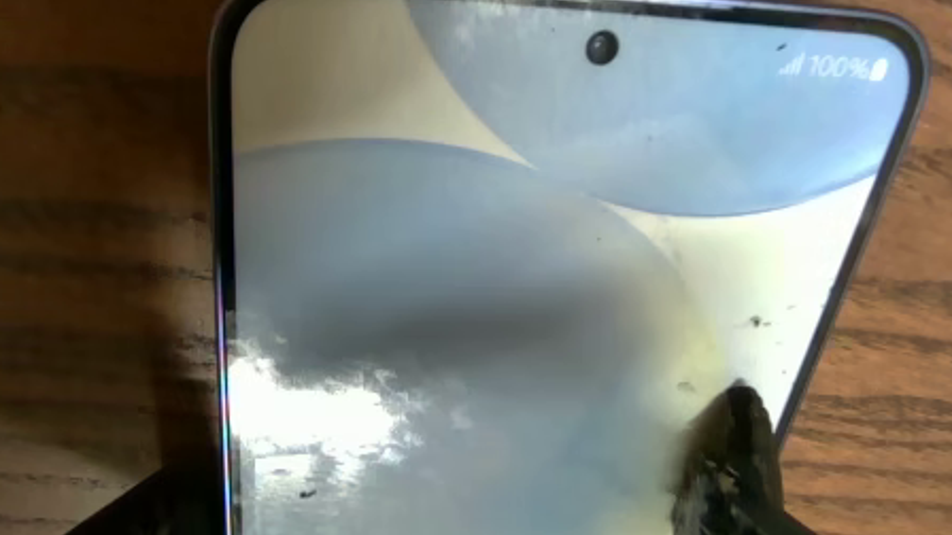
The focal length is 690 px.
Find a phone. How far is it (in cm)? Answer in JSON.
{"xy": [549, 173], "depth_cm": 7.9}
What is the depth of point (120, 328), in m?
0.08
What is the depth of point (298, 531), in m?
0.10
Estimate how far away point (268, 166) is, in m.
0.07
